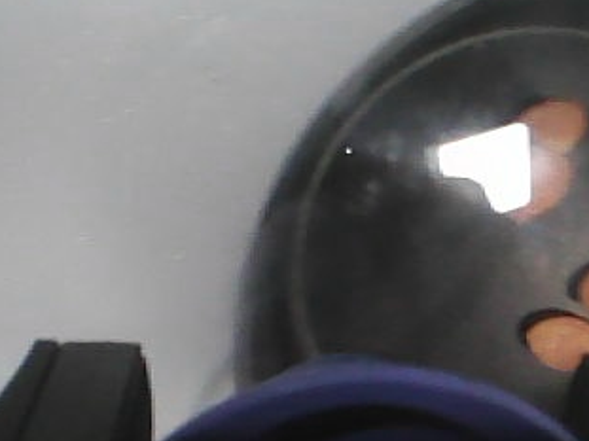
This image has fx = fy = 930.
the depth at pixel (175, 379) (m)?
Approximately 0.294 meters.
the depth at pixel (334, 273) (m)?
Approximately 0.274 meters.
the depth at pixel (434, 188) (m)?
Approximately 0.270 meters.
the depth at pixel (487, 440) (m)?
Approximately 0.091 meters.
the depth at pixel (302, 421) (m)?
Approximately 0.090 meters.
